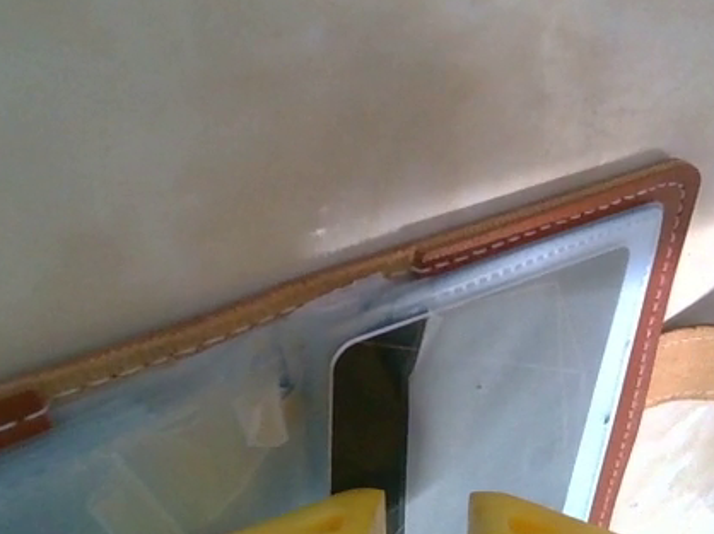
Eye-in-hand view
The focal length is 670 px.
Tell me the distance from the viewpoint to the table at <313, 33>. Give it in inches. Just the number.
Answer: 2.6
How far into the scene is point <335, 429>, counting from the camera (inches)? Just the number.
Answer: 3.5
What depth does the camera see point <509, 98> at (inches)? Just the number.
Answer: 3.3
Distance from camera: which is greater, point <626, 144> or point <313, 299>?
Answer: point <626, 144>
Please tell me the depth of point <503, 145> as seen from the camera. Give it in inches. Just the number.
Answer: 3.4
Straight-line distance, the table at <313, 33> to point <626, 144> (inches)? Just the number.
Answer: 2.3
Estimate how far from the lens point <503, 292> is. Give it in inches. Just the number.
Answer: 3.8
